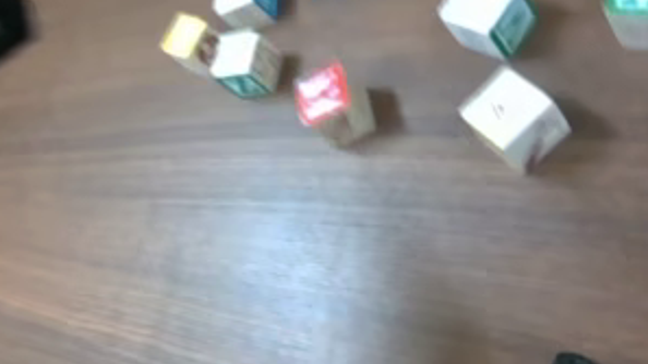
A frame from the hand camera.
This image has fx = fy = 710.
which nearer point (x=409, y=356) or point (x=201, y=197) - Point (x=409, y=356).
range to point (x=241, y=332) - 15.8in.
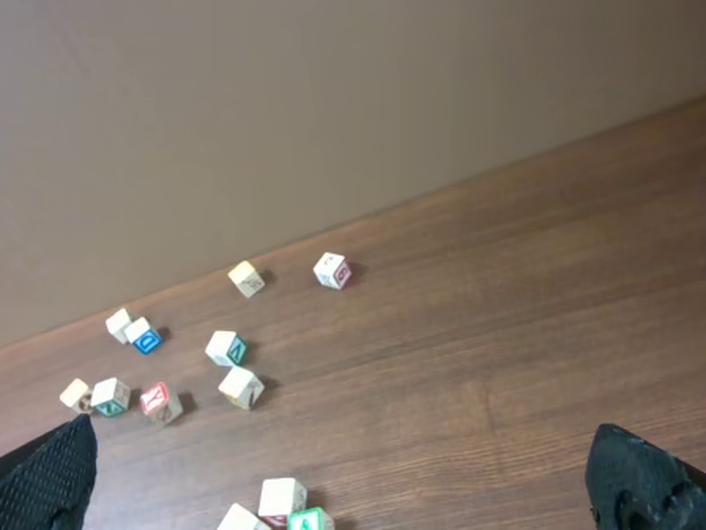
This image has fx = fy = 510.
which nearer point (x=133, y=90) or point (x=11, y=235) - Point (x=133, y=90).
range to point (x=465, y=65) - 22.6in.
